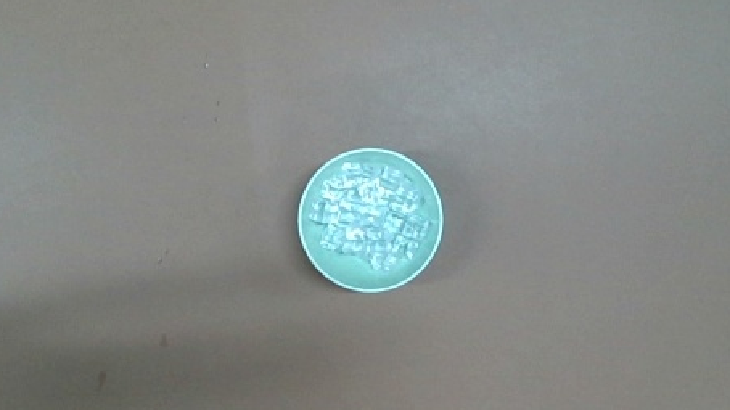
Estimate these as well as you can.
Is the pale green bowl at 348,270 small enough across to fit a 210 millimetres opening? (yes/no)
Yes.
